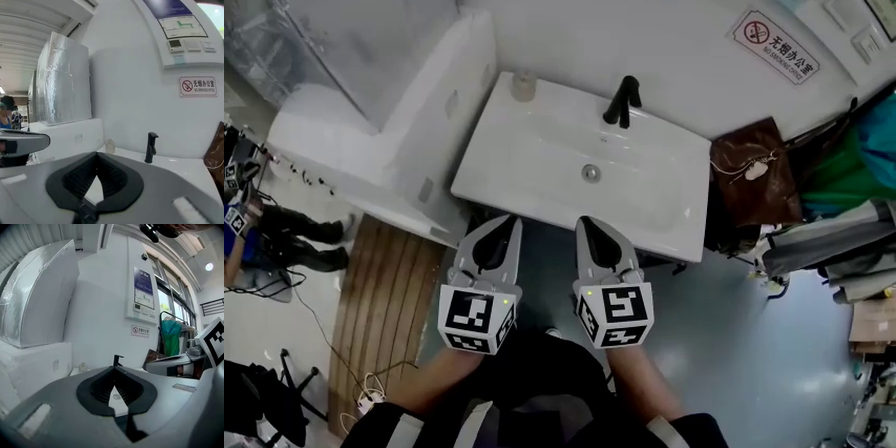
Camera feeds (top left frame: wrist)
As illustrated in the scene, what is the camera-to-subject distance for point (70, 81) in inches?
18.29

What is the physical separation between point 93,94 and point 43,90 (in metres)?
0.413

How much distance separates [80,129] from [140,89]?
461 millimetres

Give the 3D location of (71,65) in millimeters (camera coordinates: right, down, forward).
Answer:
(-273, -340, 472)

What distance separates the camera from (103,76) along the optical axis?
633mm

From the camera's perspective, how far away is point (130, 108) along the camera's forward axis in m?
0.543

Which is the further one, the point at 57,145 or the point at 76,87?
the point at 76,87

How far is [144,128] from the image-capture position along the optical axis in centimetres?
50.4

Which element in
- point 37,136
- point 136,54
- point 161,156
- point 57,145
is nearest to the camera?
point 37,136

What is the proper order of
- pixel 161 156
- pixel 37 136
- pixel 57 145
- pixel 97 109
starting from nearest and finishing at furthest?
pixel 37 136
pixel 57 145
pixel 161 156
pixel 97 109

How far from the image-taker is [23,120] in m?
2.674

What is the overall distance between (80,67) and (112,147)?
0.636 m

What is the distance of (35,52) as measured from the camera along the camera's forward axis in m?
1.116

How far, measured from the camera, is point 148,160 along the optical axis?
400 millimetres

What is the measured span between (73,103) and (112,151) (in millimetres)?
417

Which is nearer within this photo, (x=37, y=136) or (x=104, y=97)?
(x=37, y=136)

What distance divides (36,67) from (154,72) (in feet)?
10.152

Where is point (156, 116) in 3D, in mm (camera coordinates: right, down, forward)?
(271, 25, 469)

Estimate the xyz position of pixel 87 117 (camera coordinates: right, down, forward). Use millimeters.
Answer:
(-187, 41, 594)

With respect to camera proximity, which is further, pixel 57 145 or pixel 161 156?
pixel 161 156

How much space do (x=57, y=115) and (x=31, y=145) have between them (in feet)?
1.218

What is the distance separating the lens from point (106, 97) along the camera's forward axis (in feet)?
2.077

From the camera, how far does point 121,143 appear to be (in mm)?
585
